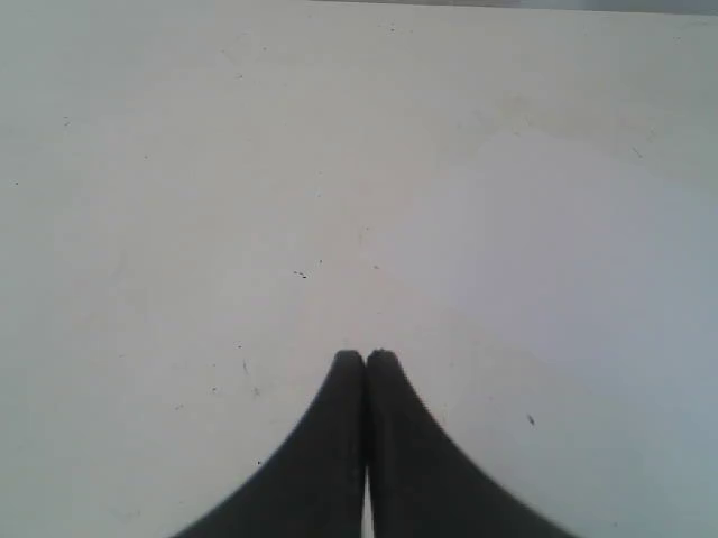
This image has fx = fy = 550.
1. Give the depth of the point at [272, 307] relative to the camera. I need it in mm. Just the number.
296
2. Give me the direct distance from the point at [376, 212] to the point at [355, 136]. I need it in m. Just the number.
0.099
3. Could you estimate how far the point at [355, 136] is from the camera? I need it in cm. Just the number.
43.5
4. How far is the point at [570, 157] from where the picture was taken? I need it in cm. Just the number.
42.2
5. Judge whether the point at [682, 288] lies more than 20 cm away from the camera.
yes
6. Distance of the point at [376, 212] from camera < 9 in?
no
